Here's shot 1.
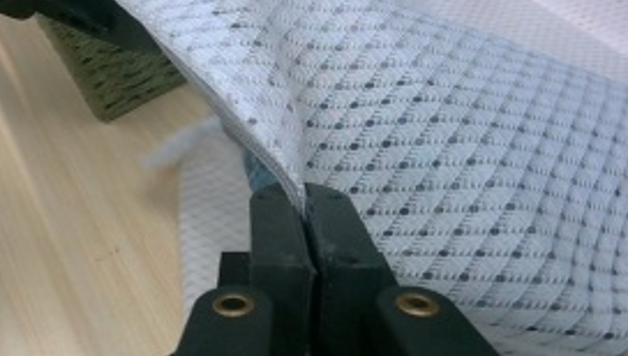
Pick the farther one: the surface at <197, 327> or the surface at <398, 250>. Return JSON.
{"result": "surface at <398, 250>"}

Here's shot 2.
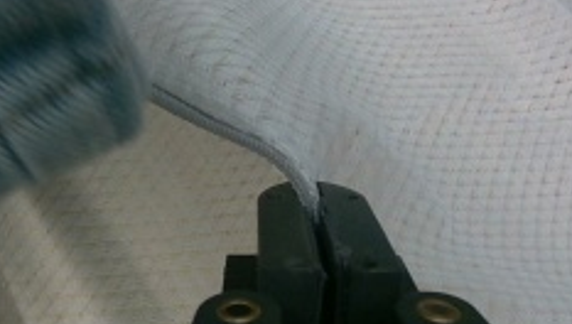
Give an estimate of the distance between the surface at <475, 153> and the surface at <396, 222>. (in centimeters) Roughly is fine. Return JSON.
{"result_cm": 5}

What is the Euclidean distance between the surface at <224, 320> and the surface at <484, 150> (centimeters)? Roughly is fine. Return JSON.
{"result_cm": 17}

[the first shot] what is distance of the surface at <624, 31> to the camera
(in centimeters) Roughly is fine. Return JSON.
{"result_cm": 35}

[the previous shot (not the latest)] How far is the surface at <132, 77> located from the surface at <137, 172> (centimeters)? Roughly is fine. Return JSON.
{"result_cm": 6}

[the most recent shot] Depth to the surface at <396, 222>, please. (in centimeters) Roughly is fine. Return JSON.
{"result_cm": 20}

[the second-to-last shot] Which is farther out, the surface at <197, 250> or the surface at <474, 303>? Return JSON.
{"result": "surface at <197, 250>"}

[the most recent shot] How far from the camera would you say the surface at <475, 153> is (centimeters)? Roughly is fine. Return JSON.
{"result_cm": 22}

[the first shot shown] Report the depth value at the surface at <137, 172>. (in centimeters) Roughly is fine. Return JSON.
{"result_cm": 30}

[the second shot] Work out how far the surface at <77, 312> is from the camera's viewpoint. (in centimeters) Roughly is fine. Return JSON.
{"result_cm": 17}

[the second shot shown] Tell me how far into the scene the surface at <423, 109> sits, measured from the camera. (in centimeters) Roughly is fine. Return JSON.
{"result_cm": 22}

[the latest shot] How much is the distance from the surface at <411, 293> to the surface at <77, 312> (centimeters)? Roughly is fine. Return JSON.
{"result_cm": 14}

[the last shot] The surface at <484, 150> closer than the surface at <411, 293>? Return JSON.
{"result": false}

